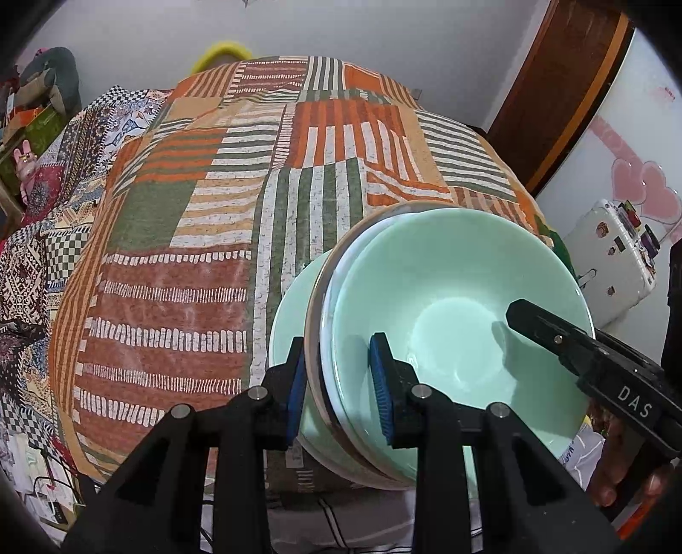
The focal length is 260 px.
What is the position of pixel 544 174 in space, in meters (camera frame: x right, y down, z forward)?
(1.040, -0.521, 0.971)

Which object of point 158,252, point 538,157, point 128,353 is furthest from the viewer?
point 538,157

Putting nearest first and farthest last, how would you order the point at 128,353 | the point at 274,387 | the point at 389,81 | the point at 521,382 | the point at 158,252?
the point at 274,387
the point at 521,382
the point at 128,353
the point at 158,252
the point at 389,81

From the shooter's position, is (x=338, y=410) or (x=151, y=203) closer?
(x=338, y=410)

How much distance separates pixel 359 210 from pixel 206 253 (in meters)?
0.144

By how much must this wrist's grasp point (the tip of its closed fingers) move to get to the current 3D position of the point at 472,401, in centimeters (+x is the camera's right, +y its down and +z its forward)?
(7.9, 4.1, 0.1)

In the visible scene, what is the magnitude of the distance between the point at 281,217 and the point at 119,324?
0.182 metres

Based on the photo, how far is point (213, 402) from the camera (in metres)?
0.156

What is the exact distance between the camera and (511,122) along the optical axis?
154.2 centimetres

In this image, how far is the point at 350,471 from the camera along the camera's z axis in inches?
4.78

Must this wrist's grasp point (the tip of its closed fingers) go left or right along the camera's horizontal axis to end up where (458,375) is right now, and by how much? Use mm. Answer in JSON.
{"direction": "right", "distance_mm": 70}

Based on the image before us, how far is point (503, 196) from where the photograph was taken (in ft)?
1.007

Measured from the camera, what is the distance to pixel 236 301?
0.197 metres

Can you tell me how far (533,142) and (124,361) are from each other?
232.9 centimetres

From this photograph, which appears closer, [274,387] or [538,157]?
[274,387]

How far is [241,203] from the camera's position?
0.240 metres

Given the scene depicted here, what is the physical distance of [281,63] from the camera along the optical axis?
546mm

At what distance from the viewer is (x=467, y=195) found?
290 mm

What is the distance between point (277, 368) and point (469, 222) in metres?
0.126

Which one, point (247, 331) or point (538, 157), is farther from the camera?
point (538, 157)

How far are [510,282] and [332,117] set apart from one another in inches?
13.01

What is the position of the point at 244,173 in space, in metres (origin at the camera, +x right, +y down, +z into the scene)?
(-0.113, -0.117, 0.271)

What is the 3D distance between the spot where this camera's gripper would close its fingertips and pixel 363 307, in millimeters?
25

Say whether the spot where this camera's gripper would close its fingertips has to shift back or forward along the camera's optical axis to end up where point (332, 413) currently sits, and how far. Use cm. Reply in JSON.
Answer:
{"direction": "back", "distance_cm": 4.0}

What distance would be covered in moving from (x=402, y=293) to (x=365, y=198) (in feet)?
0.426

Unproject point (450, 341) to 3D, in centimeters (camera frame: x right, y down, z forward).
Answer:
(6.6, 4.0, 14.6)

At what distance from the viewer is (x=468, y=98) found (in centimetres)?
158.6
